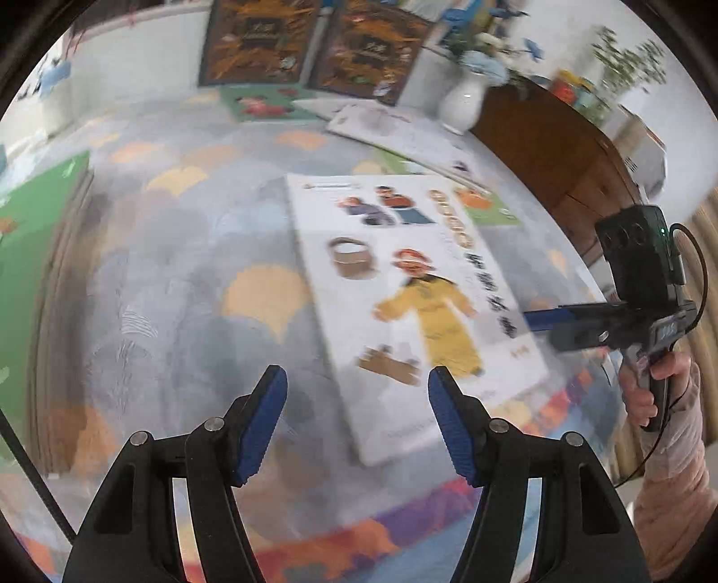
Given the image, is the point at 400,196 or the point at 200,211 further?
the point at 400,196

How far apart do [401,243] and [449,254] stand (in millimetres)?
47

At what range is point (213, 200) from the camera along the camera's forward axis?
0.593 feet

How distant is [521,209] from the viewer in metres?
0.374

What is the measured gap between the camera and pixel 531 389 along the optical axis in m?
0.179

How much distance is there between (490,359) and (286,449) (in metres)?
0.151

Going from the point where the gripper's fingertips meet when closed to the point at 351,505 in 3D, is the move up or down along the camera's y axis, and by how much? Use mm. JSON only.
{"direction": "down", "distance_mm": 65}

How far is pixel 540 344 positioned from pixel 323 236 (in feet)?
0.698

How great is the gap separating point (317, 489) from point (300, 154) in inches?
11.01

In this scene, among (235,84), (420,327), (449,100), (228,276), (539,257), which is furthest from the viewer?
(449,100)

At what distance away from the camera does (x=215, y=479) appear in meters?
0.050

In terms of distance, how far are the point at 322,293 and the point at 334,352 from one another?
39 millimetres

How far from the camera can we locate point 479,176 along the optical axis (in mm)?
358

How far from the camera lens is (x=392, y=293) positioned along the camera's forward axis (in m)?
0.186

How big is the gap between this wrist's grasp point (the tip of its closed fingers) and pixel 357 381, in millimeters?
16

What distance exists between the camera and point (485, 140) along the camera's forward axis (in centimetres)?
59.1

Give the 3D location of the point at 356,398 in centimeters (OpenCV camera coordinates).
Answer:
(0.0, 5.3, 13.8)

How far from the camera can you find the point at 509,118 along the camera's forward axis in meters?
0.507

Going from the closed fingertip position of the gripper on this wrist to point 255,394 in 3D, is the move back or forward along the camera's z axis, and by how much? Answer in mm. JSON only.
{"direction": "back", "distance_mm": 39}

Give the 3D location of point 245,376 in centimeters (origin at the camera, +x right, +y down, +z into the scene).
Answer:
(-5.5, 3.9, 12.6)

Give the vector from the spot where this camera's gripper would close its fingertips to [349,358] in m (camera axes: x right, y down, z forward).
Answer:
(-0.003, -0.002, 0.019)

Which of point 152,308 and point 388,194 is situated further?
point 388,194

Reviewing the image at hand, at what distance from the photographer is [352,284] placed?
7.03 inches

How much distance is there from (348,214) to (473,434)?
189 mm

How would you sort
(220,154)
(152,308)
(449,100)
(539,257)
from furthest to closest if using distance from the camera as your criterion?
(449,100) → (539,257) → (220,154) → (152,308)

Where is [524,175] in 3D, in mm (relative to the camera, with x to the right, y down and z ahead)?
(404, -295, 523)

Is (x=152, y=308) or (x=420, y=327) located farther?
(x=420, y=327)
